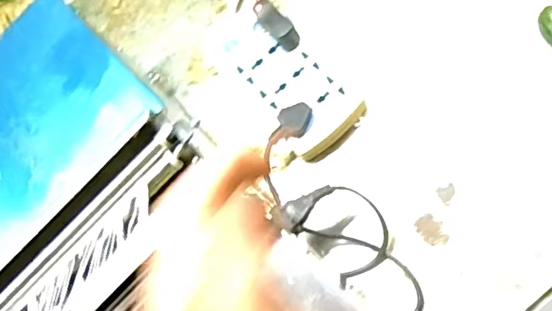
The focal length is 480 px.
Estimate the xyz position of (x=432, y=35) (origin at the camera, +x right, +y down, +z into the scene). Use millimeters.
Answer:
(172, -129, 521)

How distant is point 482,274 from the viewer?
0.45 metres

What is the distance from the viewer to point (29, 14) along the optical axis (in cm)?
45.1

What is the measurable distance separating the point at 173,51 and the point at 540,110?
1.392 ft

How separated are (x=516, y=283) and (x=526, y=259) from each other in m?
0.03

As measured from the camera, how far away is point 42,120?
0.42m

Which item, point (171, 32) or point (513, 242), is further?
point (171, 32)

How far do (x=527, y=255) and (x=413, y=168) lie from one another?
13.9 centimetres

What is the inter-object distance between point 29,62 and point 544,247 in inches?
19.54

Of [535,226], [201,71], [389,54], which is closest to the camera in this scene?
[535,226]

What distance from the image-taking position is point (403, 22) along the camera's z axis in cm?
52.7

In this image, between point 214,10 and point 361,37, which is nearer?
point 361,37

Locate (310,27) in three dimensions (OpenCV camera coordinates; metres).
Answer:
(0.041, -0.142, 0.545)

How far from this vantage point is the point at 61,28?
43.6cm

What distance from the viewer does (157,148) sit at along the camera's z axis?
15.37 inches

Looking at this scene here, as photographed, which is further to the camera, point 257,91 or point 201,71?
point 201,71

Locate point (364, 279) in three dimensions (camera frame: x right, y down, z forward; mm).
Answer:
(91, 125, 473)

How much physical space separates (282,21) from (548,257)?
0.35m

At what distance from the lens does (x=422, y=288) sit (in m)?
0.46

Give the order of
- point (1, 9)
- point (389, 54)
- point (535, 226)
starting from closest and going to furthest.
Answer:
point (535, 226)
point (389, 54)
point (1, 9)

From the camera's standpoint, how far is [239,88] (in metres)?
0.54

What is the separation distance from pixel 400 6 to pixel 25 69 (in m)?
0.38

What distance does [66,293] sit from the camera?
37.3 centimetres
